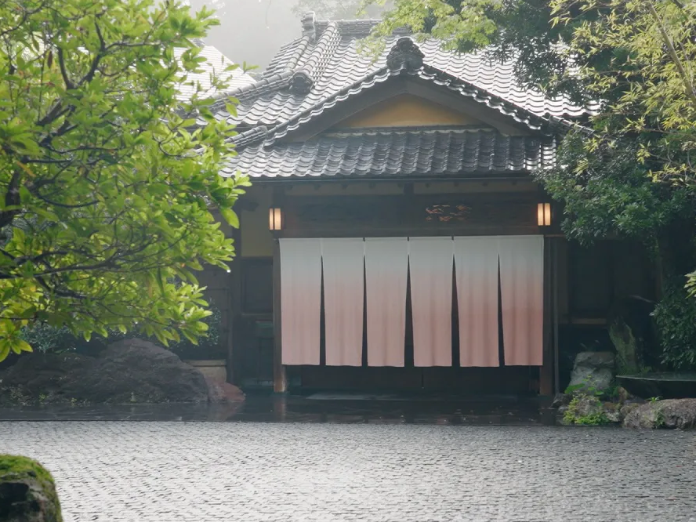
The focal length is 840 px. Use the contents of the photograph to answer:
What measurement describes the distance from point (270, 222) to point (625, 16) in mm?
6088

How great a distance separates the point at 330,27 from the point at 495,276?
10.6m

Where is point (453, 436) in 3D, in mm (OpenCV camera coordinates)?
(1196, 2004, 9634)

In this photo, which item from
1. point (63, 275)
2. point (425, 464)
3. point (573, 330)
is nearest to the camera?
point (63, 275)

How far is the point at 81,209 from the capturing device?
12.5 feet

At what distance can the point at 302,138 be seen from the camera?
553 inches

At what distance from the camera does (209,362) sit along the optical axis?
1443 centimetres

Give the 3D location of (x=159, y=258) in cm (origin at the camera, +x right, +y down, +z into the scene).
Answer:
(-87, -1, 384)

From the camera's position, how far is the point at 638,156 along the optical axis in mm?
9584

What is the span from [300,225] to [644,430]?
6.03m

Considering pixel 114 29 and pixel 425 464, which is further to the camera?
pixel 425 464

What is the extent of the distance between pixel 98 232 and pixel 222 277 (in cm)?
1082

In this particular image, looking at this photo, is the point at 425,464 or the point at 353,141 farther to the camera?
the point at 353,141

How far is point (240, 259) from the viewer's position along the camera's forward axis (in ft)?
47.7

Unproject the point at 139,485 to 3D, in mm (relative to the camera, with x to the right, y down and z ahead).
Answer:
(-1766, 1899, 7019)

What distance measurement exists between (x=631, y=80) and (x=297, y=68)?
847cm

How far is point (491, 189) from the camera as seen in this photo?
13.4 metres

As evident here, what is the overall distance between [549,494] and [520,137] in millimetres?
7894

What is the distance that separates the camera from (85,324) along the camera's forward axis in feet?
13.4

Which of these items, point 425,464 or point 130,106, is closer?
point 130,106

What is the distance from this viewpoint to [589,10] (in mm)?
11304

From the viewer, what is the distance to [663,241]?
12315mm

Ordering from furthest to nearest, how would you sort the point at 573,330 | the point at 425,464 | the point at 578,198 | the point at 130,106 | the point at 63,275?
the point at 573,330 → the point at 578,198 → the point at 425,464 → the point at 63,275 → the point at 130,106
